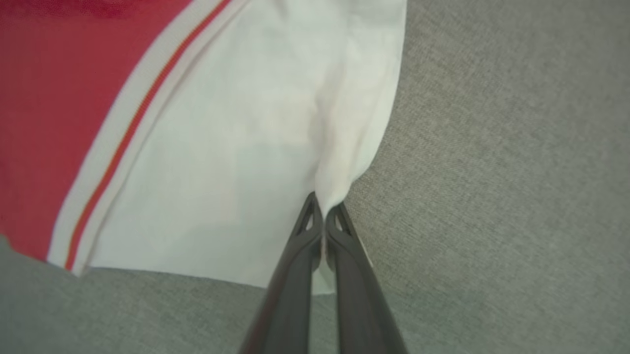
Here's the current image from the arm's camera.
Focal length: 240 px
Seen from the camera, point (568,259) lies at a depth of 0.110 m.
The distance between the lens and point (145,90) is 0.097 m.
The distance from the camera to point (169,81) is 0.097 m.
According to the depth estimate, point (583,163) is 0.110 m from the camera.
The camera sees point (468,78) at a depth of 0.106 m.
